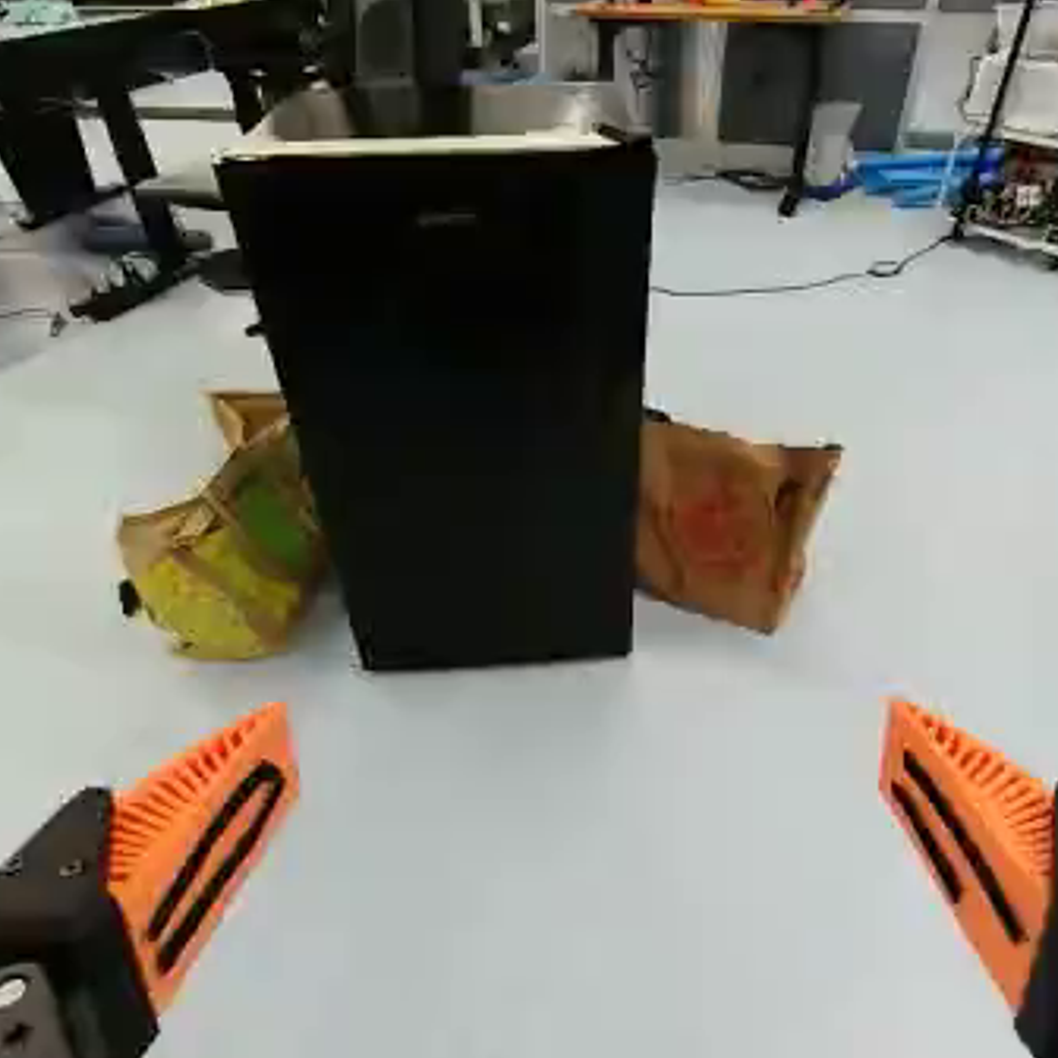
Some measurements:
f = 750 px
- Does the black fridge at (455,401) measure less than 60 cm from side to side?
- Yes
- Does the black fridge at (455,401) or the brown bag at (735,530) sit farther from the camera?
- The brown bag
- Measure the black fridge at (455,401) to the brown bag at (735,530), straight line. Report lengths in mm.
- 578 mm
